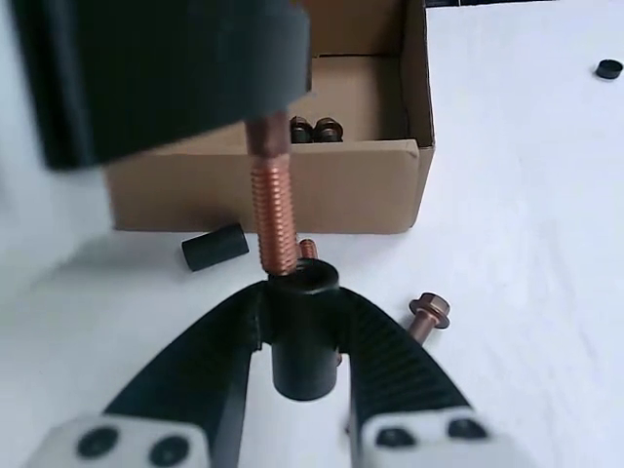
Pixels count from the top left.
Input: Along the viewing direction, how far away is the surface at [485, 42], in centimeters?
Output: 35.6 cm
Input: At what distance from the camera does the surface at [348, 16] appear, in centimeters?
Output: 33.0 cm
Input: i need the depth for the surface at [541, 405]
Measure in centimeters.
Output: 18.5 cm
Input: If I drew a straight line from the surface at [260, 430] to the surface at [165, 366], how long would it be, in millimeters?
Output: 110 mm
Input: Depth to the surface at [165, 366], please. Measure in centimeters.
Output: 9.6 cm
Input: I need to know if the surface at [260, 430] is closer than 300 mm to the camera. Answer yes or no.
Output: yes
